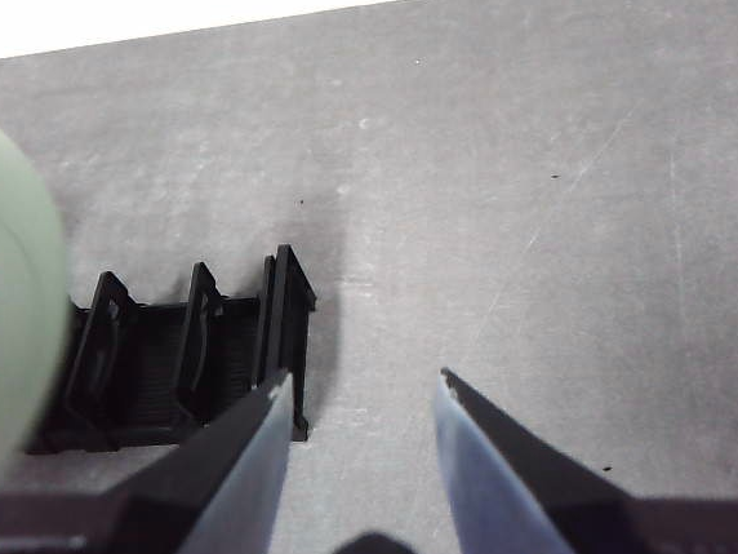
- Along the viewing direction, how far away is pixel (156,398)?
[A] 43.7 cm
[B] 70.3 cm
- A
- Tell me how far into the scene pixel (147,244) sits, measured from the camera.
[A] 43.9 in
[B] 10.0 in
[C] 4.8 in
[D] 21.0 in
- D
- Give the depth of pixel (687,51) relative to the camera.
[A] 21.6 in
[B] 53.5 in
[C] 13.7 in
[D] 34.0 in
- A
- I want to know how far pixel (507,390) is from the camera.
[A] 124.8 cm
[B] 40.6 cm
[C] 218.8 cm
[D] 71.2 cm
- B
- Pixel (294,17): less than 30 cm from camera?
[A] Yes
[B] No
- B
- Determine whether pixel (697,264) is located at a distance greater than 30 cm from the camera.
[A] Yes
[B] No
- A
